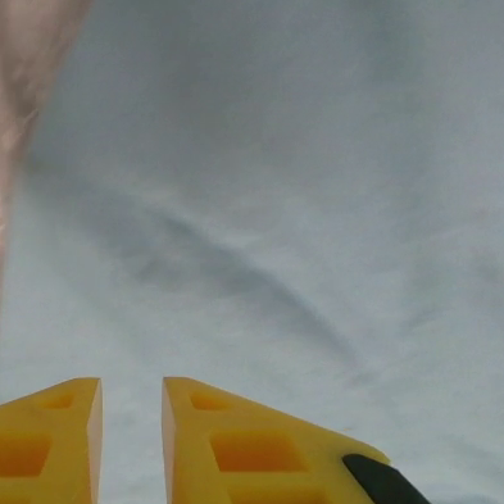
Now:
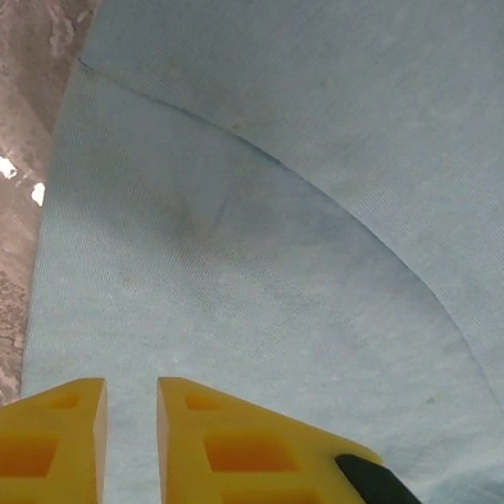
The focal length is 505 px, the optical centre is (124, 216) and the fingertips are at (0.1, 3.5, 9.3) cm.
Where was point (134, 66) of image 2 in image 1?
[72, 155]
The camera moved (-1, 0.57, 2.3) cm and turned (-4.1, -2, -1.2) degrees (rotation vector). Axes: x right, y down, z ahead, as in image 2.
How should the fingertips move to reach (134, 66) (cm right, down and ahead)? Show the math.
Same point in image 1: (72, 155)
Lens distortion: small
Corrected for the turn = (72, 155) rotated by (4.1, 2, 1.2) degrees = (91, 117)
Disparity in y = 117 - 66 = 51 px
Pixels from centre = 117 - 216 = -99 px
Depth = (focal length * move down - pixels from centre * move ahead) / disparity = (505 * 0.57 - (-99) * 2.3) / 51 = (287.85 - (-227.7)) / 51 = 515.55 / 51 = 10.1 cm
Right of the camera = (x - centre x) * depth / focal length = (134 - 124) * 10.1 / 505 = 0.2 cm
Down from the camera = (y - centre y) * depth / focal length = (66 - 216) * 10.1 / 505 = -3.0 cm
Offset = (right, down, depth) - fingertips = (0.2, -3.0, 10.1) - (0.1, 3.5, 9.3) = (0.1, -6.5, 0.8) cm
If I closed now, would that point be between the fingertips? no
